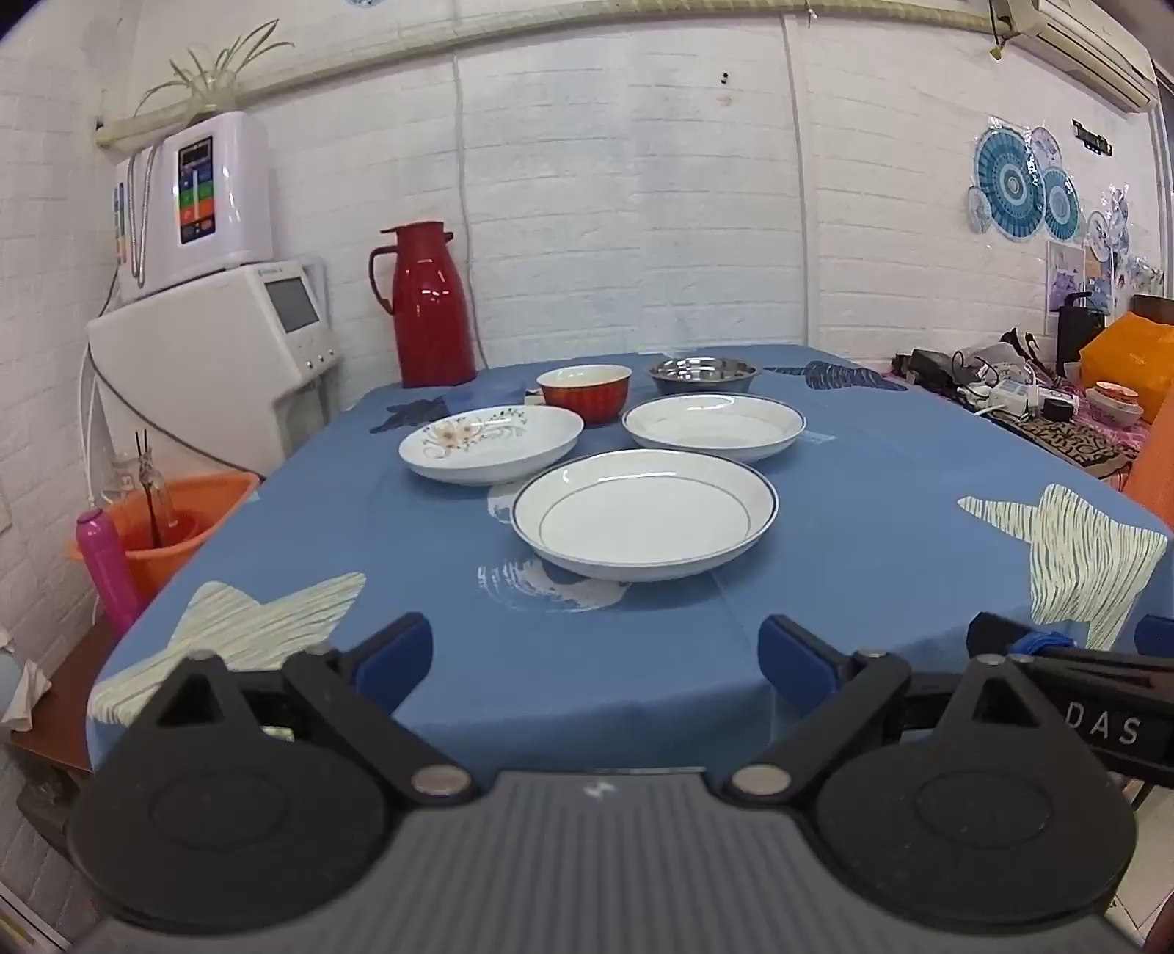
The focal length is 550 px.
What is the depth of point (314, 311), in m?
0.891
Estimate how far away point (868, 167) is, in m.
0.960
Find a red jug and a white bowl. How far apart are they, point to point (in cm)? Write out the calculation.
Red jug: pixel (430, 316), depth ≈ 88.3 cm
White bowl: pixel (491, 445), depth ≈ 57.7 cm
Difference across the image ≈ 30.9 cm
Depth difference = 88.3 - 57.7 = 30.6 cm
Straight-line distance = sqrt(difference across the image^2 + depth difference^2) = sqrt(30.9^2 + 30.6^2) = 43.5 cm
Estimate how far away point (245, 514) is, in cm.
46.8
